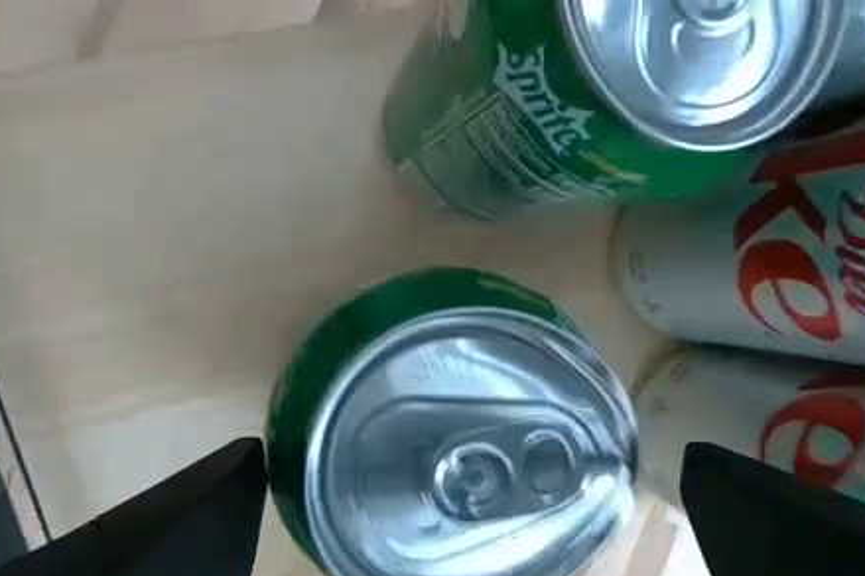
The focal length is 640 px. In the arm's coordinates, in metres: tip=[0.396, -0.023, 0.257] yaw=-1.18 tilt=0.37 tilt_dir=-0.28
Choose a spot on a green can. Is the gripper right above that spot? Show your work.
Green can: pixel (458, 444)
Spot straight below the gripper: (492, 463)
Gap right in the picture ≈ -0.007 m
Gap up in the picture ≈ 0.004 m
Picture right, in the arm's axes = (cos(yaw), sin(yaw)) = (cos(-1.18), sin(-1.18)) = (0.381, -0.925)
Picture up, in the arm's axes = (-sin(yaw), cos(yaw)) = (0.925, 0.381)
Move = gap right × picture right + gap up × picture up = -0.007 × (0.381, -0.925) + 0.004 × (0.925, 0.381) = (0.001, 0.008) m
Goal = tip + move = (0.396, -0.023) + (0.001, 0.008) = (0.397, -0.015) m
Length of the move = √(0.001² + 0.008²) = 0.008 m
Lined up (within 0.02 m)? 0.008 < 0.02, so yes
